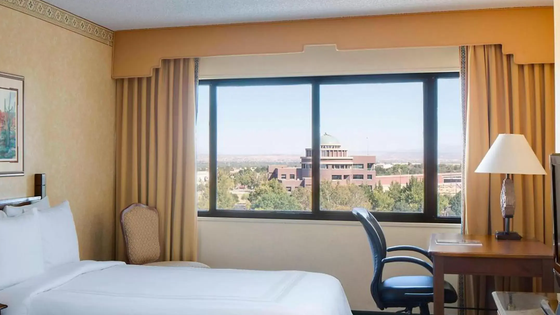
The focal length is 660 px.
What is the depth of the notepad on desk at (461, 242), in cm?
474.2
